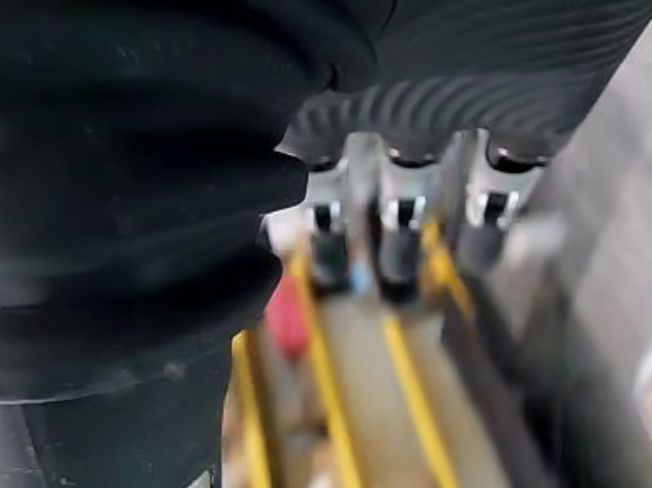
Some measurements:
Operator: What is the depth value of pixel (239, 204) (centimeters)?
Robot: About 6.5 cm.
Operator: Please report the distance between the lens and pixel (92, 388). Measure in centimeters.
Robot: About 5.9 cm.
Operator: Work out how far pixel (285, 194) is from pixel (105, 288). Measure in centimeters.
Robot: About 2.7 cm.
